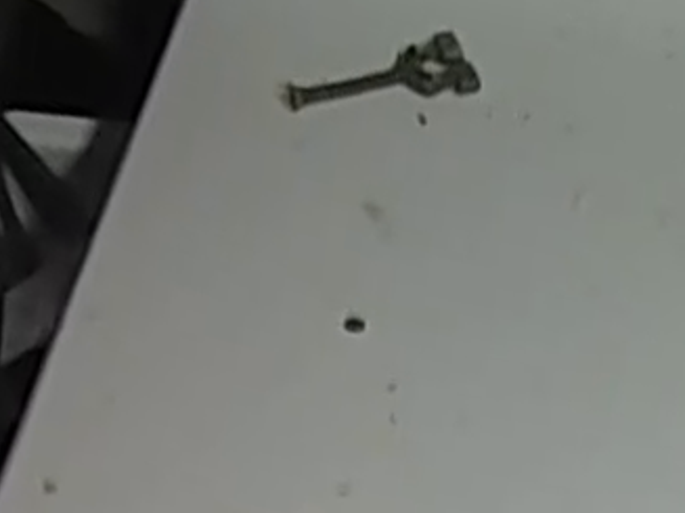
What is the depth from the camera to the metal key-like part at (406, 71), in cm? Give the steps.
Edge pixels: (283, 87), (476, 69)
True size across the line of sight ≈ 4.6 cm
Apparent size = √((476 − 283)² + (87 − 69)²) = 194 px
Focal length ≈ 1450 px
Distance from the camera = focal length × true size ÷ apparent size = 1450 × 4.6 ÷ 194 = 34.4 cm
